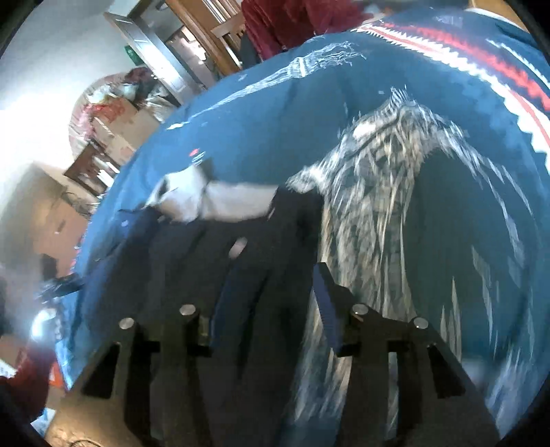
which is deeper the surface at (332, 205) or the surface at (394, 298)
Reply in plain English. The surface at (332, 205) sits farther back.
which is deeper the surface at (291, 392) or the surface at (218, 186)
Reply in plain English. The surface at (218, 186) sits farther back.
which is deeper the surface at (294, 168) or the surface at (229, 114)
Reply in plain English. The surface at (229, 114) sits farther back.
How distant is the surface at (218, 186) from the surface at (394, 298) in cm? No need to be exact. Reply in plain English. ~25 centimetres
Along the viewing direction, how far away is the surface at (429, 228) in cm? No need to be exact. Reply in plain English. The camera is 13 centimetres from the surface at (429, 228).
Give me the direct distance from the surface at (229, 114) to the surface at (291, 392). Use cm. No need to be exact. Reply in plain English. My estimate is 58 centimetres.
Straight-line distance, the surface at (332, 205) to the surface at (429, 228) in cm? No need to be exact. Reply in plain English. It's about 10 centimetres.
